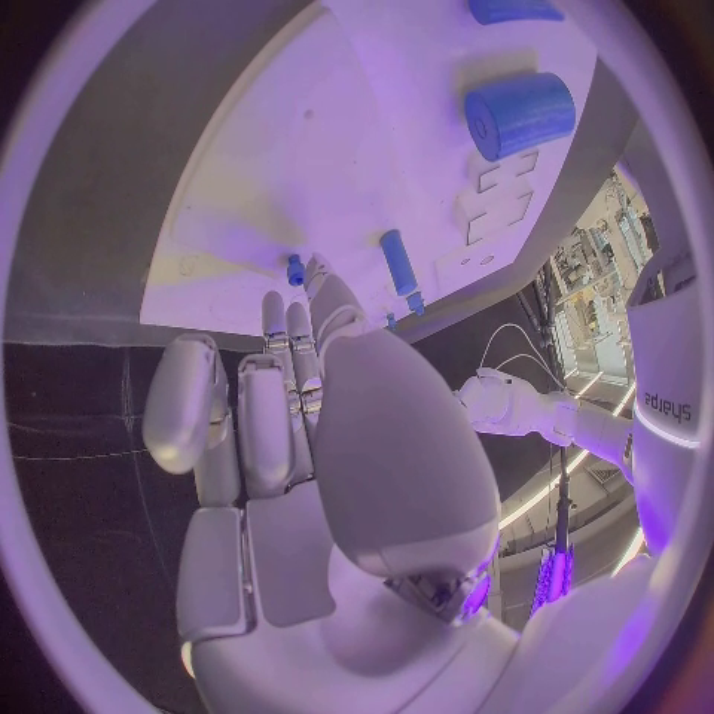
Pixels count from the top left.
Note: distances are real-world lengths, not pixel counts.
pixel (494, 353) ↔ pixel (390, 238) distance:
73 cm
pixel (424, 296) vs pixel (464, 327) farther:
pixel (464, 327)
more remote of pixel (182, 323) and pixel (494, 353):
pixel (494, 353)
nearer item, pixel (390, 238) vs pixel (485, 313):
pixel (390, 238)
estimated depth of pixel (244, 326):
23 cm
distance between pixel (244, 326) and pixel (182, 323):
8 cm
